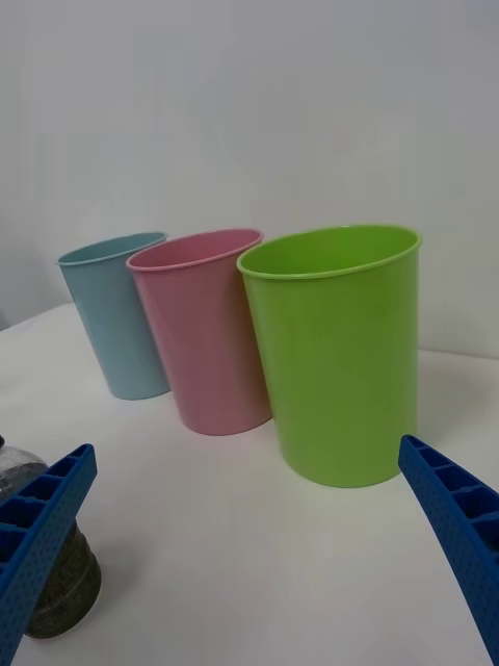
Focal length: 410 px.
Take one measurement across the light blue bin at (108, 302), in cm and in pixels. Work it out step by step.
Physical size: about 25.2 cm
Opposite edges: (112, 239), (115, 394)
Apparent size = sqrt((115 - 112)^2 + (394 - 239)^2) = 155 px
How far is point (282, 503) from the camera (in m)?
0.395
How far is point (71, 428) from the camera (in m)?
0.583
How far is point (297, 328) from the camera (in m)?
0.331
